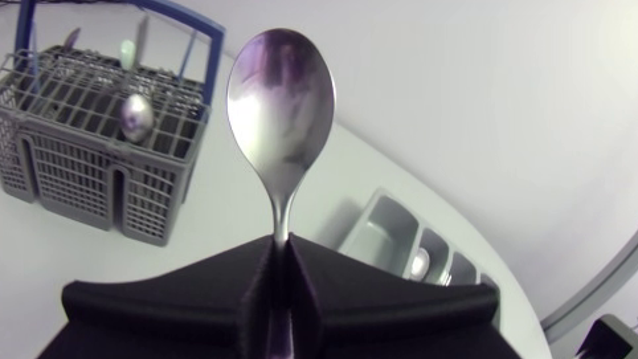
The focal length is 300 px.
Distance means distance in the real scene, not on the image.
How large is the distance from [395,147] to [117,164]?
617 mm

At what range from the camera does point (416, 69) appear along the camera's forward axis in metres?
0.61

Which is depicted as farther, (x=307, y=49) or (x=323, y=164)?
(x=323, y=164)

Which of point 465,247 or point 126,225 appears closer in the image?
point 126,225

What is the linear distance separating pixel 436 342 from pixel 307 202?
1.331 feet

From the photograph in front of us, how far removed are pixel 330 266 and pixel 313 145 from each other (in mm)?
51

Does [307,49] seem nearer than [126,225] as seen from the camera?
Yes

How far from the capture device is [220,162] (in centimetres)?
41.7

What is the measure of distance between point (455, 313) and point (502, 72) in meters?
0.68

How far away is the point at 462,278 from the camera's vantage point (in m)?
0.43

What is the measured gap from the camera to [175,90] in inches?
10.58

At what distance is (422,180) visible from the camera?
0.72m

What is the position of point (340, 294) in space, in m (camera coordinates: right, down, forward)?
(0.004, 0.021, 0.051)

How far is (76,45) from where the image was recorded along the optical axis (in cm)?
44.2

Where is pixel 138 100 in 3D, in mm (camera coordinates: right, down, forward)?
(-132, -58, 187)

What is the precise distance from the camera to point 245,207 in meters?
0.38

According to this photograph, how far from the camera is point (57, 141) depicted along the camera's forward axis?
6.60 inches

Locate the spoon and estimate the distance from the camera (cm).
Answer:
[281,97], 10.6 cm
